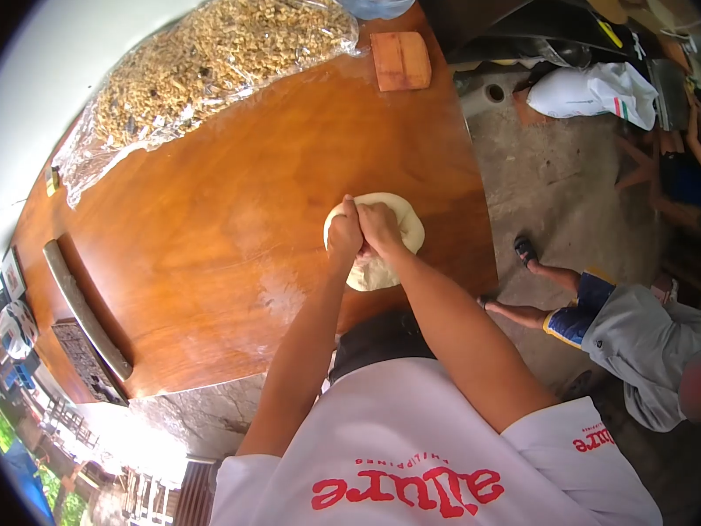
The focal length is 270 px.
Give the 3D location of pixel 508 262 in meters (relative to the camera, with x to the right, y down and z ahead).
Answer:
(0.969, -0.004, 1.462)

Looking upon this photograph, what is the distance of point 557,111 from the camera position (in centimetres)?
95.0

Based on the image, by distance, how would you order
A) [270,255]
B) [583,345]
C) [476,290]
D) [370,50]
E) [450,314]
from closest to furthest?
[450,314] < [370,50] < [270,255] < [476,290] < [583,345]

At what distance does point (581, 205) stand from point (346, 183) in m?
1.82

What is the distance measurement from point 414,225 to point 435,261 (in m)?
0.14

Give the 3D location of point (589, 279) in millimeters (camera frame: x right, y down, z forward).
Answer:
(1120, 82, 900)

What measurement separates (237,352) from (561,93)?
68.83 inches

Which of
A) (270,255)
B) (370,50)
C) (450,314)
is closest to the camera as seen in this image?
(450,314)

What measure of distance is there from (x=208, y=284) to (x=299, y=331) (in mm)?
344

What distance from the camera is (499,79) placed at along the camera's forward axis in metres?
1.06

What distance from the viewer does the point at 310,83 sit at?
431 millimetres

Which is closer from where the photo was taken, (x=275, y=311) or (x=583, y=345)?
(x=275, y=311)

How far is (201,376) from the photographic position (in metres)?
0.67

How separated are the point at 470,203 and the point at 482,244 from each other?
10.6 centimetres

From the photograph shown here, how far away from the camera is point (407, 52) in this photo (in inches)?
15.69

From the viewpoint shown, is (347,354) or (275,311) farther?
(275,311)

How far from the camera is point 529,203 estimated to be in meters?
1.32

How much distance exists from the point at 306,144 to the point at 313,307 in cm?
31.5

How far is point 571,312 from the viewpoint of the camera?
0.94 metres

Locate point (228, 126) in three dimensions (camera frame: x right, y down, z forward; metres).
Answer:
(-0.246, -0.266, 0.444)

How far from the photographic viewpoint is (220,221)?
0.52 meters

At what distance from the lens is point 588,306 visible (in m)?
0.88
